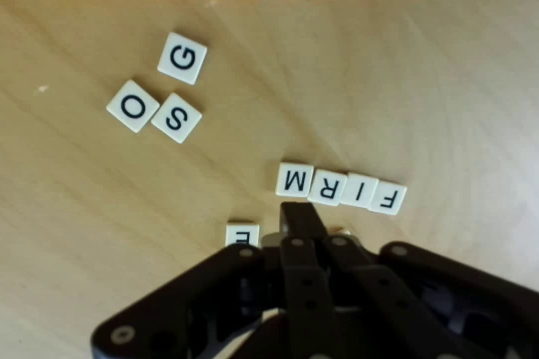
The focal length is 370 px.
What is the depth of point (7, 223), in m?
0.192
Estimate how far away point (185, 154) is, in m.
0.192
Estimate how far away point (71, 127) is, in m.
0.180
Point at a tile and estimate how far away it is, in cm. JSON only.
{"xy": [183, 53], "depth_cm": 17.1}
